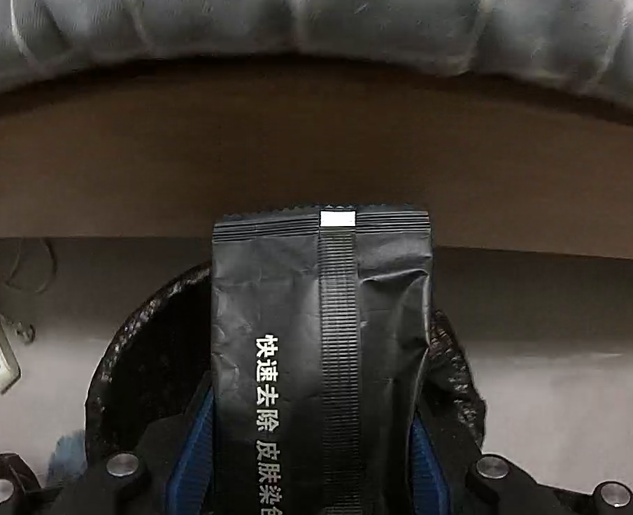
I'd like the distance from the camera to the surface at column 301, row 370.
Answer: approximately 10.2 cm
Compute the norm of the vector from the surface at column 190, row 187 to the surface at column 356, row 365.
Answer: approximately 18.1 cm
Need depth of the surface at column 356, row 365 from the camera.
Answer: approximately 10.1 cm
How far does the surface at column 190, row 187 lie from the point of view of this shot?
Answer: approximately 24.6 cm
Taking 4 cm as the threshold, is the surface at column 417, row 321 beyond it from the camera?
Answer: yes
